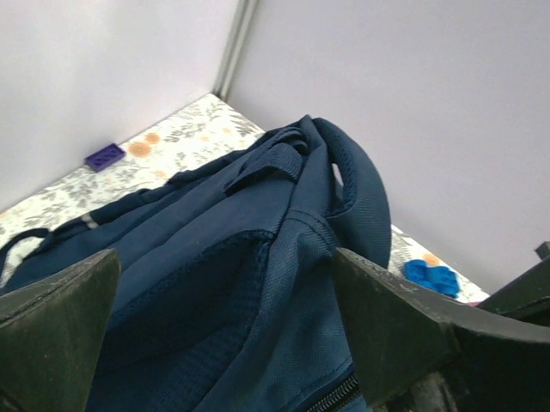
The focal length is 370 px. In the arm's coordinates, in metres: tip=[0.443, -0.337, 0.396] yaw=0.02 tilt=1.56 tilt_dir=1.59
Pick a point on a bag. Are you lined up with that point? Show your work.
Bag: pixel (225, 339)
Where the gripper would land, going straight down: (213, 271)
Gap right in the picture: about 0.008 m
Gap up in the picture: about -0.025 m
Picture right, in the arm's axes = (cos(yaw), sin(yaw)) = (cos(0.02), sin(0.02)) = (1.000, 0.020)
Picture up, in the arm's axes = (-sin(yaw), cos(yaw)) = (-0.020, 1.000)
Move = gap right * picture right + gap up * picture up = 0.008 * (1.000, 0.020) + (-0.025) * (-0.020, 1.000) = (0.009, -0.025) m
Goal = tip + move = (0.443, -0.337) + (0.009, -0.025) = (0.452, -0.362) m
Length of the move = sqrt(0.009^2 + (-0.025)^2) = 0.027 m
Lined up (within 0.02 m)? 0.027 >= 0.02, so no
